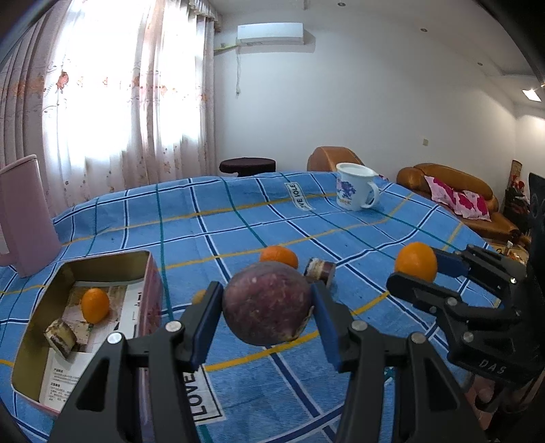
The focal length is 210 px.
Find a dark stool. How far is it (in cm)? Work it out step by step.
Location: (247, 166)
Endpoints: (219, 167), (275, 167)
Size in the image = 275 - 219 = 56 px
Actual size ~ 58.1 cm
Depth = focal length * actual size / size in the image = 210 * 58.1 / 56 = 217.9 cm
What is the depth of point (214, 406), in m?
0.11
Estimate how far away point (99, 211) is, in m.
0.34
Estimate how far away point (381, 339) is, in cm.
6.5
